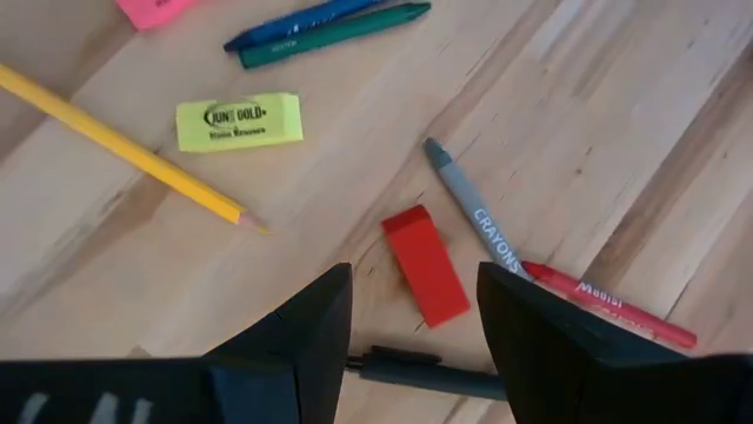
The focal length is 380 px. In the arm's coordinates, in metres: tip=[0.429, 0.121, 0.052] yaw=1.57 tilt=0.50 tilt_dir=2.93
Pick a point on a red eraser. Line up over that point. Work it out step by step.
Red eraser: pixel (417, 245)
Where the gripper would land: (393, 272)
Gap right in the picture ≈ 0.008 m
Gap up in the picture ≈ 0.012 m
Picture right, in the arm's axes = (cos(yaw), sin(yaw)) = (cos(1.57), sin(1.57)) = (0.001, 1.000)
Picture up, in the arm's axes = (-sin(yaw), cos(yaw)) = (-1.000, 0.001)
Move = gap right * picture right + gap up * picture up = 0.008 * (0.001, 1.000) + 0.012 * (-1.000, 0.001) = (-0.012, 0.008) m
Target = tip + move = (0.429, 0.121) + (-0.012, 0.008) = (0.417, 0.129) m
Distance to move = sqrt((-0.012)^2 + 0.008^2) = 0.014 m
Lined up to begin with (within 0.02 m)? 0.014 < 0.02, so yes
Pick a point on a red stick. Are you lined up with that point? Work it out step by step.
Red stick: pixel (579, 290)
Where the gripper would land: (393, 272)
Gap right in the picture ≈ 0.085 m
Gap up in the picture ≈ -0.008 m
Picture right, in the arm's axes = (cos(yaw), sin(yaw)) = (cos(1.57), sin(1.57)) = (0.001, 1.000)
Picture up, in the arm's axes = (-sin(yaw), cos(yaw)) = (-1.000, 0.001)
Move = gap right * picture right + gap up * picture up = 0.085 * (0.001, 1.000) + (-0.008) * (-1.000, 0.001) = (0.008, 0.085) m
Target = tip + move = (0.429, 0.121) + (0.008, 0.085) = (0.437, 0.206) m
Distance to move = sqrt(0.008^2 + 0.085^2) = 0.085 m
Lined up (within 0.02 m)? 0.085 >= 0.02, so no
